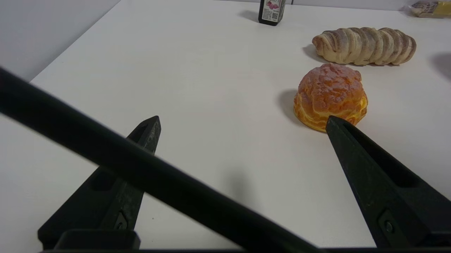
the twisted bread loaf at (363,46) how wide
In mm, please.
57 millimeters
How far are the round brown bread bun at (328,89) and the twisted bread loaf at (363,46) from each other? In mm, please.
174 millimeters
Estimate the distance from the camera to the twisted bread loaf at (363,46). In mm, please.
327 millimeters
